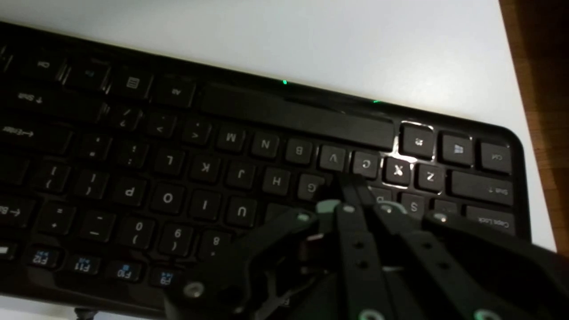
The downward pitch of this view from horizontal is 75 deg.
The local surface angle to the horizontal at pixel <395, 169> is 4 deg.
